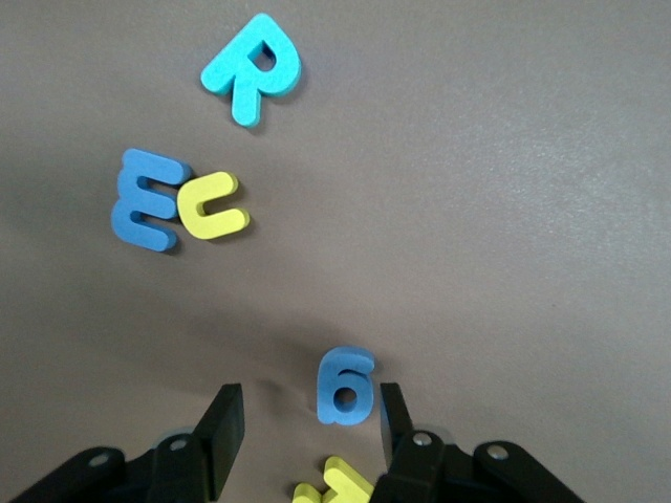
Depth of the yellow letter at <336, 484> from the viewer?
The depth is 17.7 centimeters.
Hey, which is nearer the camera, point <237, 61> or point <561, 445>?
point <237, 61>
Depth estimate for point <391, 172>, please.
15.7 centimeters or so.
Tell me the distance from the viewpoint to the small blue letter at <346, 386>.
Roughly 16.7 centimeters from the viewpoint.
